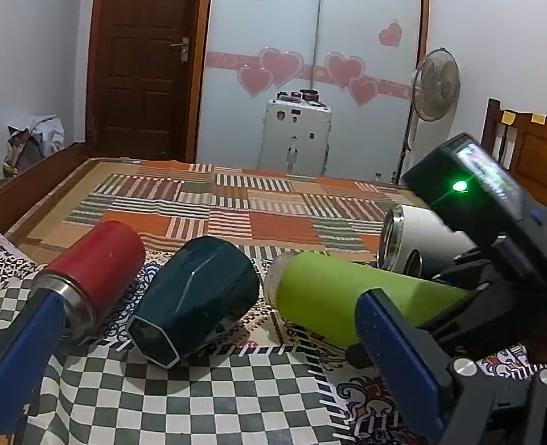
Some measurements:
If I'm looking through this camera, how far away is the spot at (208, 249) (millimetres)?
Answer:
252 millimeters
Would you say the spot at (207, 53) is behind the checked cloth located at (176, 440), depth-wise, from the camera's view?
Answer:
yes
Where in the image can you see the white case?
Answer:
(295, 132)
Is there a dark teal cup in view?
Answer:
yes
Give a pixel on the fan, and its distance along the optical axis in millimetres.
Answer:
(435, 81), 1692 millimeters
